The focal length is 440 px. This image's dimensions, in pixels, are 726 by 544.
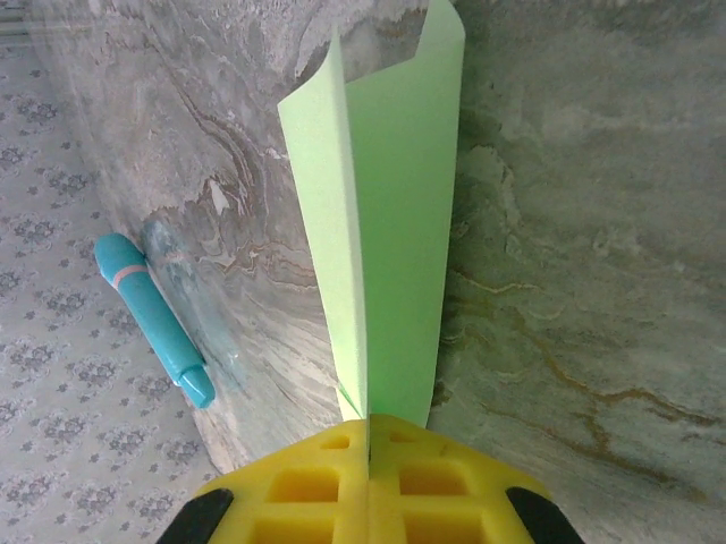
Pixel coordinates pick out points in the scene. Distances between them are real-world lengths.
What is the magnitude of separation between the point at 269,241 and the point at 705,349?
0.155 meters

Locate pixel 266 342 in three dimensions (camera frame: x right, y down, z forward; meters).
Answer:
(-0.054, 0.039, 0.244)

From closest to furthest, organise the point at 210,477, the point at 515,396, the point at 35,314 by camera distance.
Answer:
the point at 515,396, the point at 35,314, the point at 210,477

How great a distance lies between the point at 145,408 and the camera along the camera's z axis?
27.57 inches

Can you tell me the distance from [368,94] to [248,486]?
2.97 inches

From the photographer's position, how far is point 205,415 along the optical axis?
0.565 metres

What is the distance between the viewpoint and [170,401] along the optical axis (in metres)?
0.719

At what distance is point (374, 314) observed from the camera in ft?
0.377

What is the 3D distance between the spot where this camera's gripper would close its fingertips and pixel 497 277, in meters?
0.044

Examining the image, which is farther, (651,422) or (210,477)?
(210,477)

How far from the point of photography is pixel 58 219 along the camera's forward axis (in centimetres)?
66.4

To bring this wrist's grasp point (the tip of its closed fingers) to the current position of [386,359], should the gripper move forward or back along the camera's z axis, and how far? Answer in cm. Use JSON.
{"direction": "forward", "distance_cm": 2.7}

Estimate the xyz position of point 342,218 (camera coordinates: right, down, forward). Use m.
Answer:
(-0.007, -0.016, 0.129)

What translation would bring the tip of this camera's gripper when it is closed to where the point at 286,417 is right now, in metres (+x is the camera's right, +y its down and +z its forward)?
(-0.048, 0.052, 0.172)

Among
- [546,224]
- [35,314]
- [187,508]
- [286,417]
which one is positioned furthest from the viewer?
[35,314]

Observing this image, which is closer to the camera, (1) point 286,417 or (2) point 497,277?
(2) point 497,277

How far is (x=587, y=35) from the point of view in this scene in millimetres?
64

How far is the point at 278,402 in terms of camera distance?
268 mm

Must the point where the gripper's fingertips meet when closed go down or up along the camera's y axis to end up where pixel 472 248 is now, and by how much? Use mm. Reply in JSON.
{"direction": "up", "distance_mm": 41}

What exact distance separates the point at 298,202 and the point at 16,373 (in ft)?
2.247

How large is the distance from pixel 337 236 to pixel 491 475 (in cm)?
8.6

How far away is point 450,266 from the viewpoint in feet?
0.345

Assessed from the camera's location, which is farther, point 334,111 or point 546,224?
point 334,111

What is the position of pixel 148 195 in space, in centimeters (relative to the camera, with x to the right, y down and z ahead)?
(-17.7, -6.3, 36.0)

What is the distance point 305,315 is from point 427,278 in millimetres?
90

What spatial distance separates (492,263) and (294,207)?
86mm

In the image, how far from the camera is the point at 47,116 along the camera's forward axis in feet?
2.191
